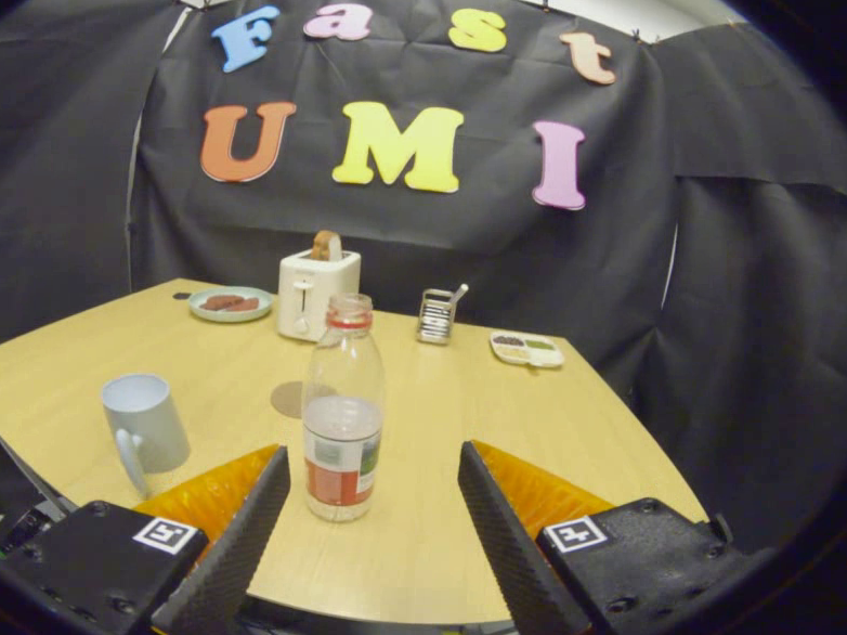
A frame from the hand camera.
If this photo were flipped vertically, which side of the bottle at 341,394 would the white ceramic cup at 139,407 appear on, right or left?
(A) left
(B) right
A
Consider two statements: the bottle at 341,394 is to the right of the white ceramic cup at 139,407, and the bottle at 341,394 is to the left of the white ceramic cup at 139,407. Which statement fails, the second claim or the first claim?
(A) the first claim
(B) the second claim
B
